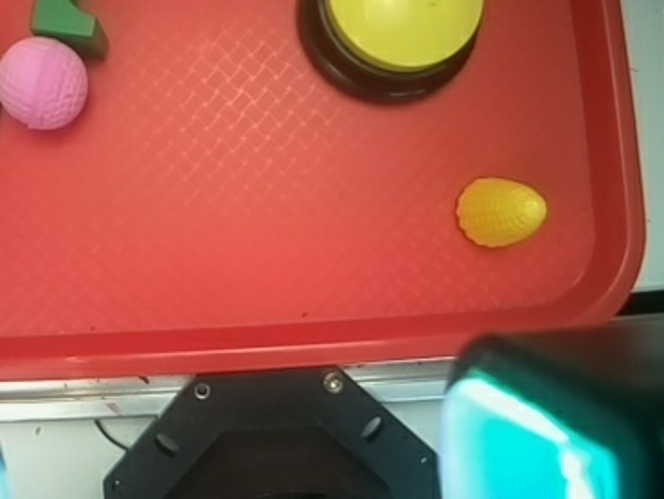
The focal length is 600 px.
Between point (24, 85) and the red tray at (225, 299), the one closer to the camera is point (24, 85).
From the viewpoint of this photo, point (346, 177) is 29.4cm away.
The real-world distance between point (179, 29) and the red tray at (225, 299) is approximately 13.4cm.
From the lens, point (484, 258) is about 30.7cm away.
In camera coordinates, point (296, 4) has a depth of 28.9cm.
Point (98, 406) is at a depth of 27.1cm.
